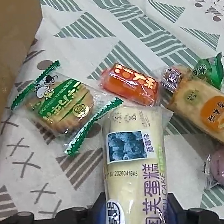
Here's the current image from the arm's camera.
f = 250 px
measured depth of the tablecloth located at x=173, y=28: 33.9 cm
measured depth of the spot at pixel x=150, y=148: 14.9 cm
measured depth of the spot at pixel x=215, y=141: 21.7 cm
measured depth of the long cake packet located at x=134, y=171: 14.1 cm
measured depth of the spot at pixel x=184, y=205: 17.0 cm
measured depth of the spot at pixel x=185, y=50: 31.1 cm
